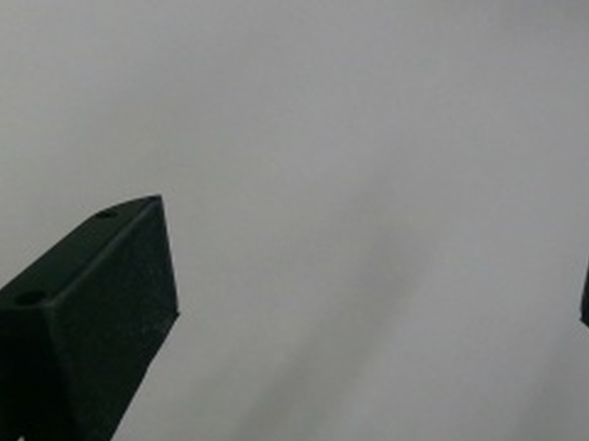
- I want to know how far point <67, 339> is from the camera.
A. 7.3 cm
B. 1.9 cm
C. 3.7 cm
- A
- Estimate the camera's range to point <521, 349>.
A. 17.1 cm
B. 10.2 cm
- A
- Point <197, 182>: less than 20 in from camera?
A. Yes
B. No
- A
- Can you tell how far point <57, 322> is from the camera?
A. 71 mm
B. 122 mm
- A
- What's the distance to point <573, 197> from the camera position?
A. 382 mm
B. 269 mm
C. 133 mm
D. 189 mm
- D
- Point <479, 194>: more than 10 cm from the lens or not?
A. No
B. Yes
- B
